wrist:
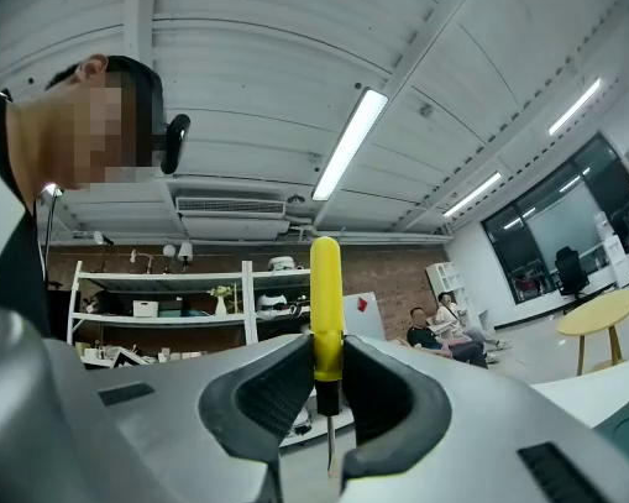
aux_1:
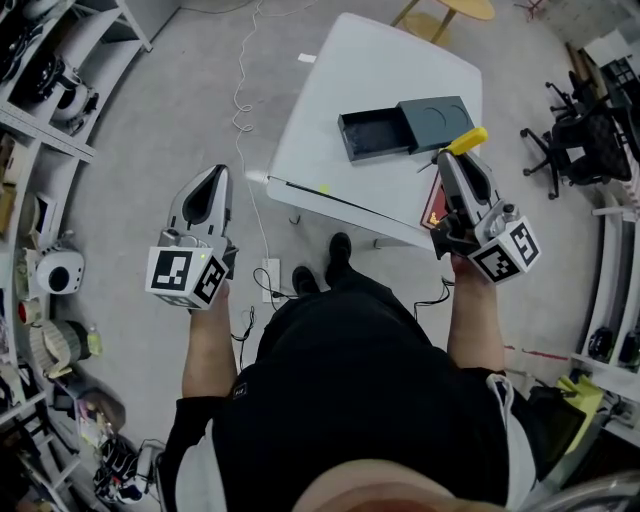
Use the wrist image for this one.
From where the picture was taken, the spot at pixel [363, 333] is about 2.11 m away.
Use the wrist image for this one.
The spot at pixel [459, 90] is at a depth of 1.24 m.
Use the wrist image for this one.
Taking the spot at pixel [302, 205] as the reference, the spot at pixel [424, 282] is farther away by 0.91 m.
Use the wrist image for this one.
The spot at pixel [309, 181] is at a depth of 2.35 m.
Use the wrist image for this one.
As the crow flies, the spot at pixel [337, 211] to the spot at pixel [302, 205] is 0.67 m.
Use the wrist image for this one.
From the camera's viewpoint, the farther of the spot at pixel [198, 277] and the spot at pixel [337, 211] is the spot at pixel [337, 211].
